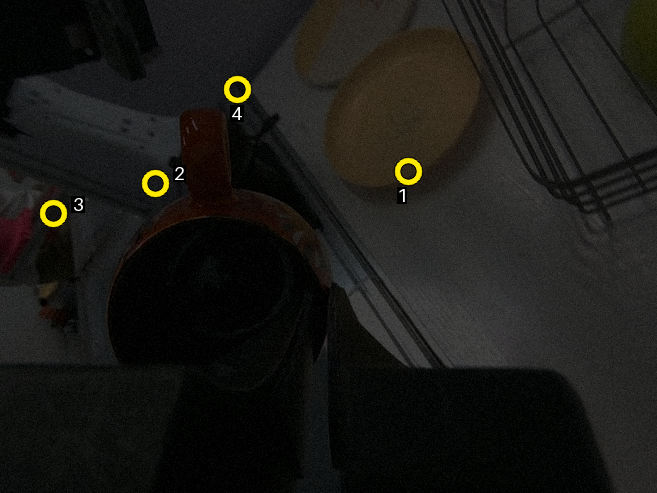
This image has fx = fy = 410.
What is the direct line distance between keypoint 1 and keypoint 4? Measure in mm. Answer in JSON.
{"value_mm": 441}
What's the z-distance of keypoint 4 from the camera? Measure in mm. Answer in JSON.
{"value_mm": 728}
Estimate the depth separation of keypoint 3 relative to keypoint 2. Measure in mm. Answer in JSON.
{"value_mm": 346}
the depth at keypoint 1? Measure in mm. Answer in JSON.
{"value_mm": 431}
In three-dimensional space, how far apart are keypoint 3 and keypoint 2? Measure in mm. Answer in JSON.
{"value_mm": 569}
